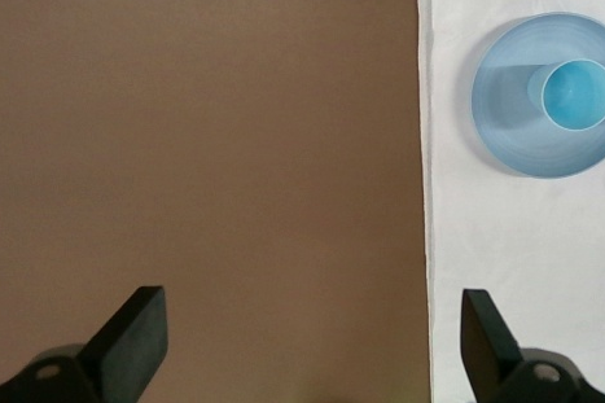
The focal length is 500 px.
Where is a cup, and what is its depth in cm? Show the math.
Position in the image: (571, 91)
Opposite edges: (571, 60), (571, 130)
Size in the image = 130 − 60 = 70 px
Actual size ≈ 8.0 cm
Depth = focal length × actual size ÷ size in the image = 500 × 8.0 ÷ 70 = 57.1 cm
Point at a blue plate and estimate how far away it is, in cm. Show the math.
Position in the image: (540, 149)
Opposite edges: (555, 13), (555, 176)
Size in the image = 176 − 13 = 163 px
Actual size ≈ 19.7 cm
Depth = focal length × actual size ÷ size in the image = 500 × 19.7 ÷ 163 = 60.4 cm
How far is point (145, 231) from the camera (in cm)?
67.1
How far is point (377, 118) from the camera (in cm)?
62.8
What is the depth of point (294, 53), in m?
0.618
